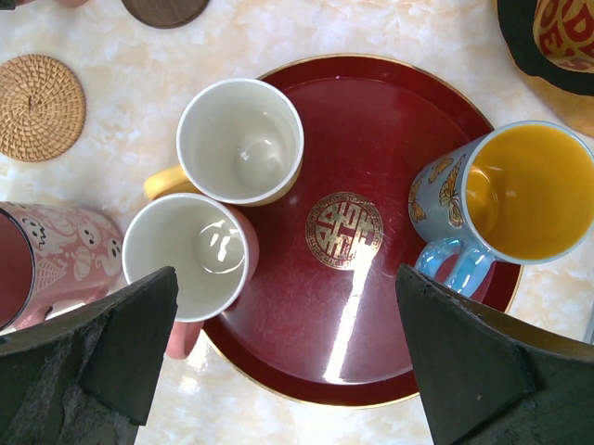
The pink cup seen at (x=188, y=232) lies roughly 17 centimetres from the fingertips.
The red tray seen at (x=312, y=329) has a depth from the camera of 33 centimetres.
